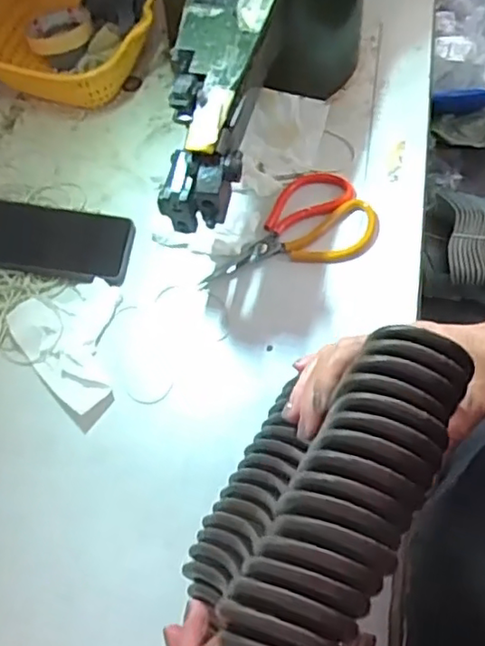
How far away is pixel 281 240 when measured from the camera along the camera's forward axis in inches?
25.07

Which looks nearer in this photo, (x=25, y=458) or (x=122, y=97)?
(x=25, y=458)

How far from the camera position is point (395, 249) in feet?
2.055

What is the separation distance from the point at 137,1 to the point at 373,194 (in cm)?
38.5

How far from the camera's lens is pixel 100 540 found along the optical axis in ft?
1.756

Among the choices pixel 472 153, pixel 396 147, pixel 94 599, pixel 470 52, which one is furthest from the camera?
pixel 472 153

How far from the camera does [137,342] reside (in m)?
0.607

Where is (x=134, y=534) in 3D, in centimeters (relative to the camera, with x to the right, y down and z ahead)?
(-9.2, 18.0, 53.7)

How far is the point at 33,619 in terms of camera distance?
20.02 inches

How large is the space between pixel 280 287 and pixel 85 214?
0.735ft

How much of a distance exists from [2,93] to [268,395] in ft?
1.681

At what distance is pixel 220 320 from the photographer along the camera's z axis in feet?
2.008

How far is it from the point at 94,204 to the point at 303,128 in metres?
0.246

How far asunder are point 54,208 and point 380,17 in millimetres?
467

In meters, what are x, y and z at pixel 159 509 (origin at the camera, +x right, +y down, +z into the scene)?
(-0.072, 0.162, 0.545)

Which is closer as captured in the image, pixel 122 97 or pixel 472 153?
pixel 122 97

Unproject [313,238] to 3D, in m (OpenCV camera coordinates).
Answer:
(0.073, -0.087, 0.635)

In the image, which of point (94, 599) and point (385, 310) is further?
point (385, 310)

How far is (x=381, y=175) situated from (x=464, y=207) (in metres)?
0.785

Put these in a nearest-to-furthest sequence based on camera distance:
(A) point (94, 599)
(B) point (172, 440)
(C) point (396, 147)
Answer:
(A) point (94, 599) < (B) point (172, 440) < (C) point (396, 147)

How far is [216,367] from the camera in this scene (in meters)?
0.593

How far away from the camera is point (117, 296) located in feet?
2.058

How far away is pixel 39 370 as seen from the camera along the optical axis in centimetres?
60.2
